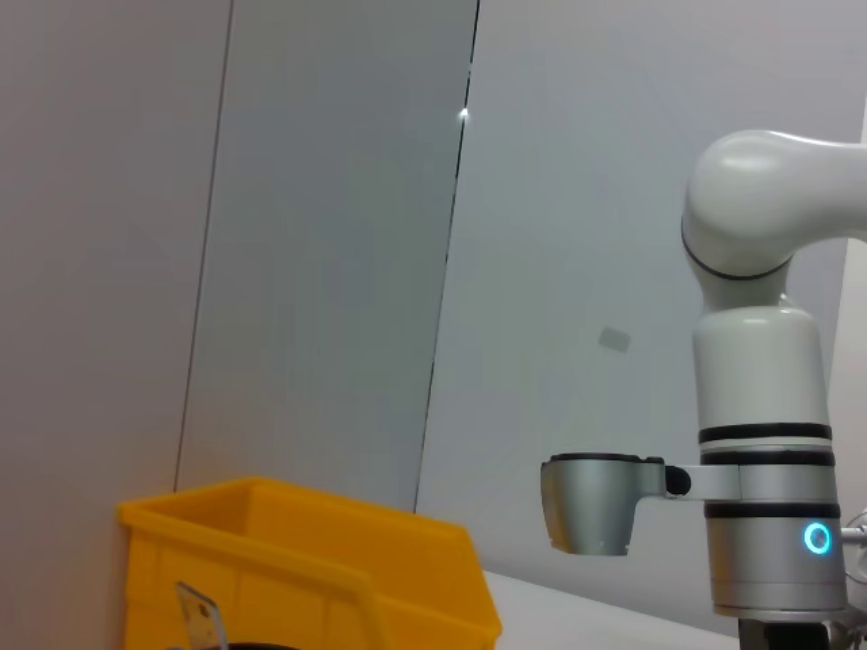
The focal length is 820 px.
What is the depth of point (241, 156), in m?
0.591
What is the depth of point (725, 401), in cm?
47.9
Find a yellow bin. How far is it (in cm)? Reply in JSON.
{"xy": [313, 570], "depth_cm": 46.4}
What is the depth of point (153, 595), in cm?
52.2
